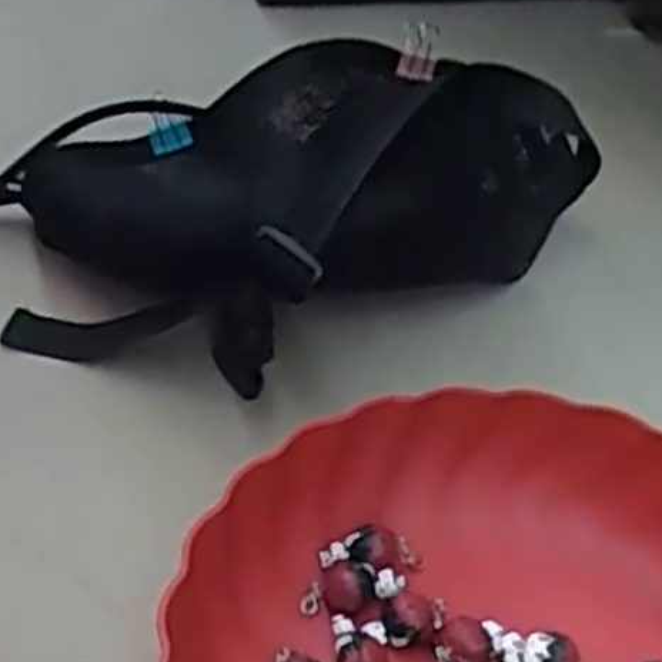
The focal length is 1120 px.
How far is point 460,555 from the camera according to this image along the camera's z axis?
1.457ft

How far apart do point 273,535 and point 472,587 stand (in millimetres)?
86

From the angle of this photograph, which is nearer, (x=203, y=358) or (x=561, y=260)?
(x=203, y=358)

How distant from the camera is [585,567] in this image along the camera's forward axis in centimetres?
44.0

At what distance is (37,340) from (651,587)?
288mm

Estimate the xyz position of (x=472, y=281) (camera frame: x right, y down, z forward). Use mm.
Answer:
(72, -25, 576)

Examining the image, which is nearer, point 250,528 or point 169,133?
point 250,528

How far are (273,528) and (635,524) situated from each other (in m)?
0.143

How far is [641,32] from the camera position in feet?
2.707

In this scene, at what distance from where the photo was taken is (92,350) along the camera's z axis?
1.677 feet

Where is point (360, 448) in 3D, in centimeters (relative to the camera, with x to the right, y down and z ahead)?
(1.1, 4.6, 43.5)

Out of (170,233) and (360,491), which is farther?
(170,233)

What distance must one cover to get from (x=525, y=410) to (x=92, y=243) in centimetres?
22.4

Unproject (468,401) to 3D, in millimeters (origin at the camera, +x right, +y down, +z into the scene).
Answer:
(54, 28, 445)

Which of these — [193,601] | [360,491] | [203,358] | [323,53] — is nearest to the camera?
[193,601]

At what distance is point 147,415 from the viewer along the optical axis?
1.684 feet

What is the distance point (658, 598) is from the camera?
43.0 cm

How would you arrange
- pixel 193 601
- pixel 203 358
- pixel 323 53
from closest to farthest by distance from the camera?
pixel 193 601 < pixel 203 358 < pixel 323 53

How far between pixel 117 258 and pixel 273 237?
10.8 centimetres

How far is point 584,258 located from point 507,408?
6.25 inches

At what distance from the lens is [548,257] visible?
1.910ft

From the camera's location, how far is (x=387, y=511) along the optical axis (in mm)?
440

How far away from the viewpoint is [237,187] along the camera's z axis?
488 millimetres
